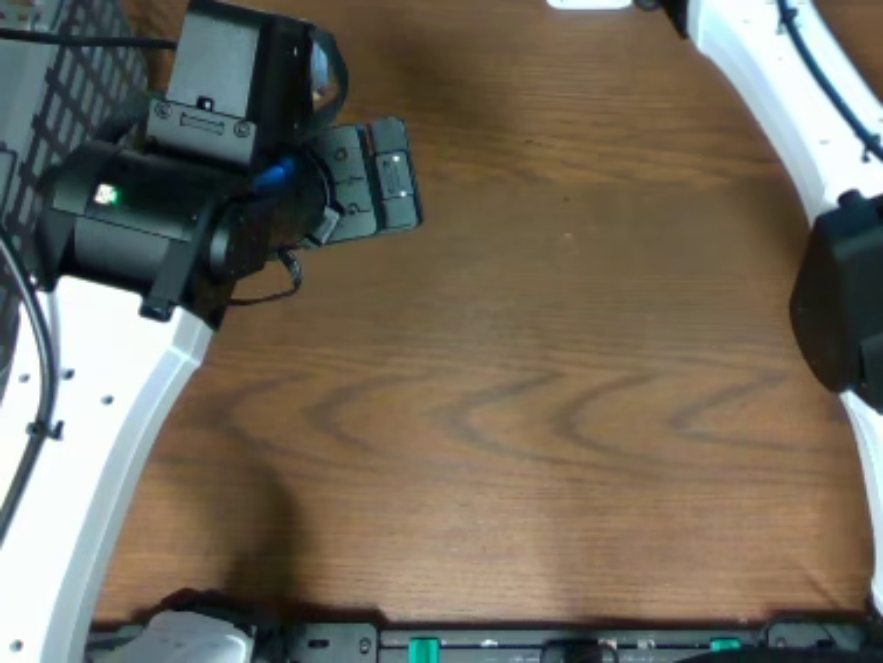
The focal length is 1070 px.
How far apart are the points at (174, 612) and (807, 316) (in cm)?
43.6
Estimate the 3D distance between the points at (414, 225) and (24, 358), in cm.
24.8
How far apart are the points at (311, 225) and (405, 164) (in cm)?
6.7
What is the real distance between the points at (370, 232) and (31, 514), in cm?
25.2
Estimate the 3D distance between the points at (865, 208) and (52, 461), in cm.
39.1
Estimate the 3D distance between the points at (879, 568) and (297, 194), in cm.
44.6
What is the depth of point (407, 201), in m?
0.62
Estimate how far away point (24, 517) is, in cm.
39.7
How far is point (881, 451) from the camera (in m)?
0.62
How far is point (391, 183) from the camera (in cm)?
61.9
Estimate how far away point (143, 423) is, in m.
0.43
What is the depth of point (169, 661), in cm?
59.3
